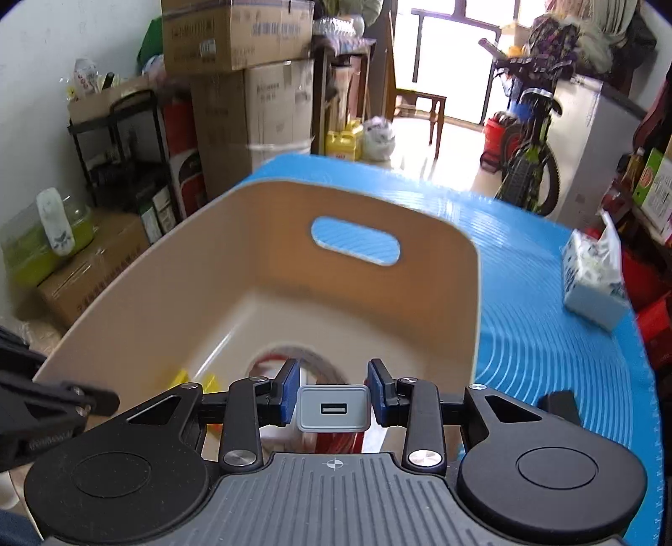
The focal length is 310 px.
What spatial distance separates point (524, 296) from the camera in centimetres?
33.5

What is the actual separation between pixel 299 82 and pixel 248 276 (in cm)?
97.1

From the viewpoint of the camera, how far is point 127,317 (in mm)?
172

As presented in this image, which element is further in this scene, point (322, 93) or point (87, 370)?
point (322, 93)

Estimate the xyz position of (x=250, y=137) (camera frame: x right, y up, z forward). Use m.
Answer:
(-0.258, 0.485, 0.846)

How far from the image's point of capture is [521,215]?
474 millimetres

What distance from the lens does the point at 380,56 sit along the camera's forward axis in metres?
1.483

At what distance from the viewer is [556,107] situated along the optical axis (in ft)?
1.878

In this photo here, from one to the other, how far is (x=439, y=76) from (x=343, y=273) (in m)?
3.053

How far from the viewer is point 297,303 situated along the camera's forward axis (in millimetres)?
308

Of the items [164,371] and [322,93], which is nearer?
[164,371]

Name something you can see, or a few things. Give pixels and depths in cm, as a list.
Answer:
- white USB charger (334, 408): 11.4 cm
- bin (147, 303): 18.8 cm
- tissue pack (594, 282): 28.6 cm
- mat (546, 336): 29.3 cm

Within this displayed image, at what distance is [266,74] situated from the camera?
752mm

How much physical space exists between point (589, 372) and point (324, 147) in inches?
53.76

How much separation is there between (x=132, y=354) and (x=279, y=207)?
6.73 inches

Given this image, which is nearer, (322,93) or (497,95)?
(322,93)

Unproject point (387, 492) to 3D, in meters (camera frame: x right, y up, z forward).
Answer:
(0.010, -0.036, 0.049)

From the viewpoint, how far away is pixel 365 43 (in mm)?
1220
